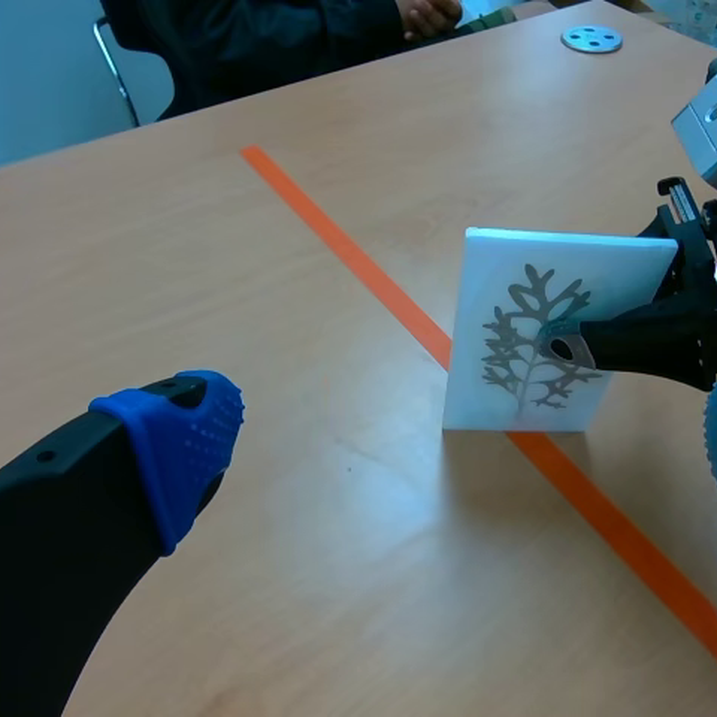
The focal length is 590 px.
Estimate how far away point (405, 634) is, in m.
0.281
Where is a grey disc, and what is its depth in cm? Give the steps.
Pixel: (590, 39)
Edges: (562, 39), (622, 39)
Size in pixels = 622 − 562 = 60 px
Physical size ≈ 7.2 cm
Distance = focal length × physical size ÷ size in pixels = 590 × 7.2 ÷ 60 = 70.8 cm
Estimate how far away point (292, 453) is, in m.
0.341
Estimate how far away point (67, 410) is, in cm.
35.5
